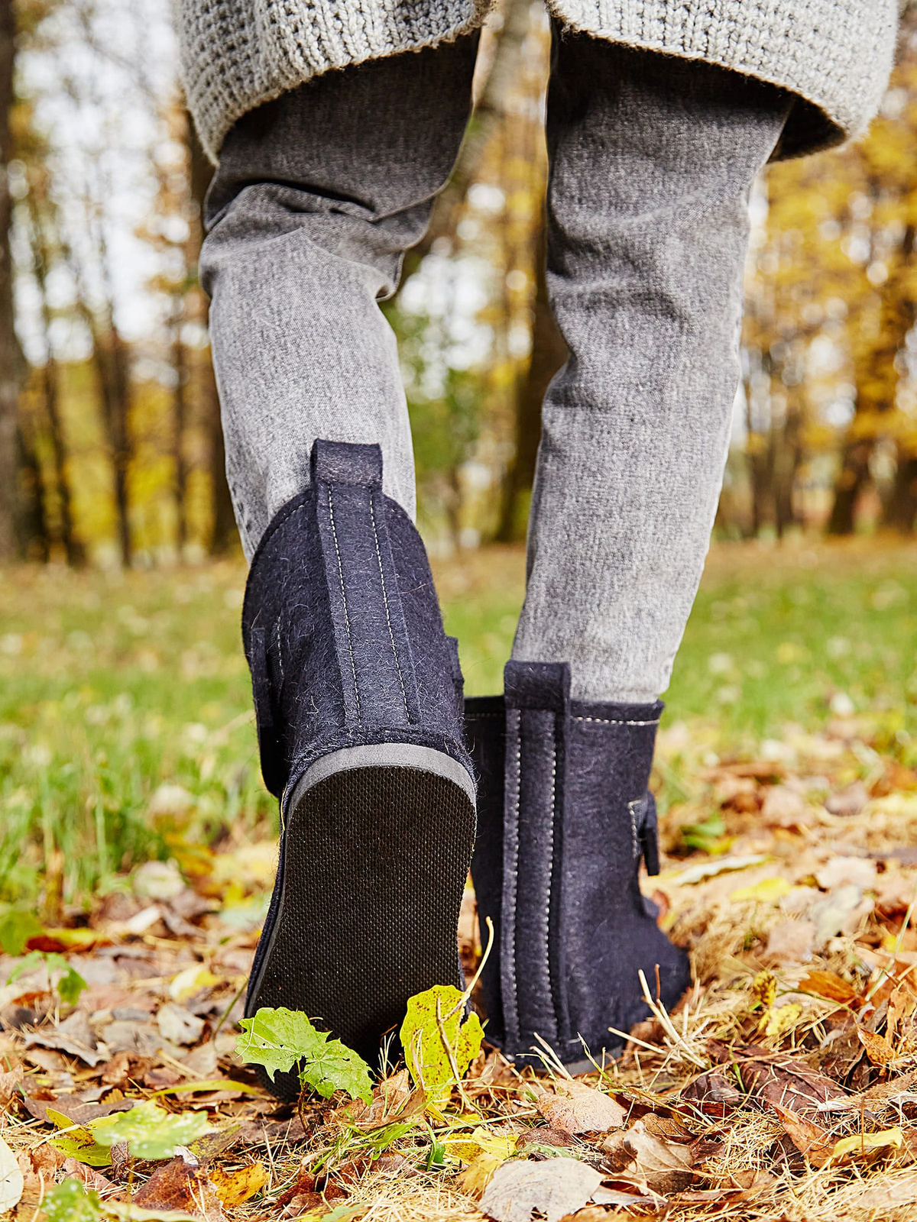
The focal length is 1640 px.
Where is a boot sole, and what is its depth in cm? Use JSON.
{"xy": [366, 893], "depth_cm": 79.6}
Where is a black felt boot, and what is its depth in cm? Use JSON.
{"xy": [354, 759], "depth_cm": 76.1}
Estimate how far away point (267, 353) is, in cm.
87.7
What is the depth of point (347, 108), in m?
0.885
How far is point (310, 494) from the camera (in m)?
0.844
